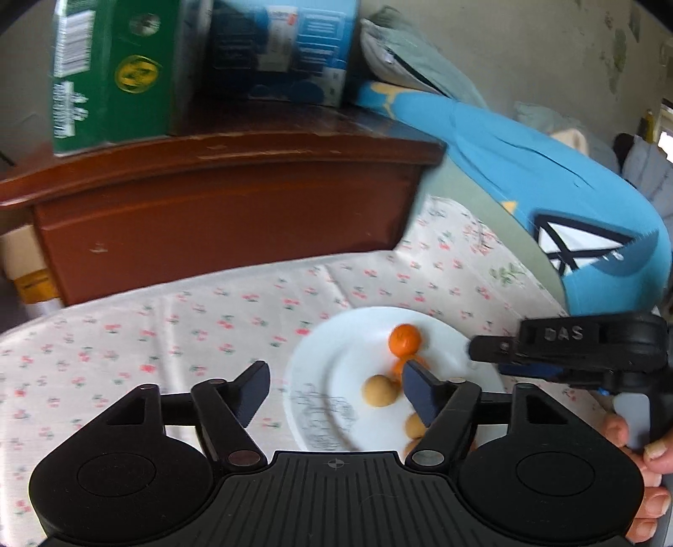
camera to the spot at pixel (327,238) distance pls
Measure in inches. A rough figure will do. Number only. 15
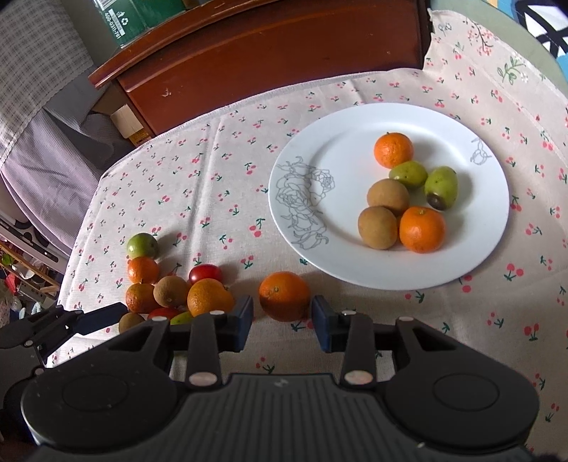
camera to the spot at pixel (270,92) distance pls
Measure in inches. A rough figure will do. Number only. 13
